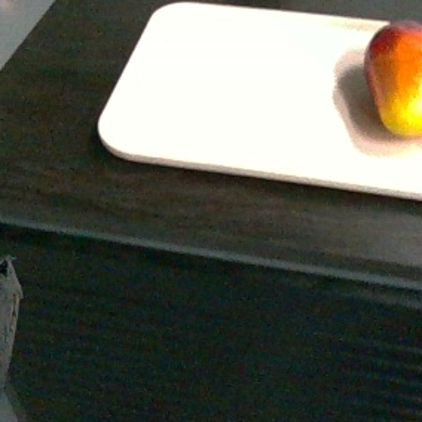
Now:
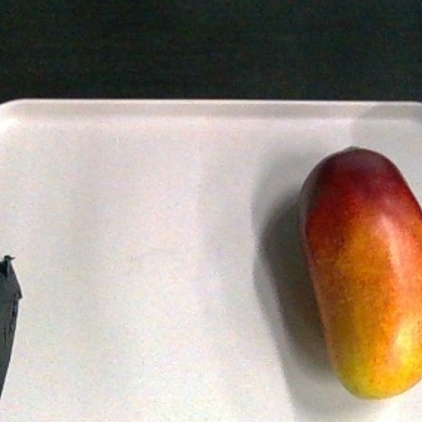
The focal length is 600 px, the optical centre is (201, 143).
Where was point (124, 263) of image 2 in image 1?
[249, 79]
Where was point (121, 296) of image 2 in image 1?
[246, 92]
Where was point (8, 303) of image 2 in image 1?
on the gripper
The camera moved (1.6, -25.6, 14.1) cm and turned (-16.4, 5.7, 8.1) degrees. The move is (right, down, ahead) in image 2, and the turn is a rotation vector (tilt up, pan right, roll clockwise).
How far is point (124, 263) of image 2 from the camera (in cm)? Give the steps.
In image 1: (249, 79)
Lens distortion: small
Without the rotation = (249, 79) rotated by (16.4, -5.7, -8.1) degrees = (167, -107)
Parallax in y = -107 - 263 = -370 px
Pixels from centre = -107 - 143 = -250 px
Depth = (focal length × move down - pixels from centre × move ahead) / parallax = (600 × (-25.6) - (-250) × 14.1) / (-370) = (-15360 - (-3525)) / (-370) = -11835 / (-370) = 32.0 cm
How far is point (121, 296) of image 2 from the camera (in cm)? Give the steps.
In image 1: (246, 92)
Lens distortion: small
Without the rotation = (246, 92) rotated by (16.4, -5.7, -8.1) degrees = (166, -92)
Parallax in y = -92 - 296 = -388 px
Pixels from centre = -92 - 143 = -235 px
Depth = (focal length × move down - pixels from centre × move ahead) / parallax = (600 × (-25.6) - (-235) × 14.1) / (-388) = (-15360 - (-3313.5)) / (-388) = -12046.5 / (-388) = 31.0 cm
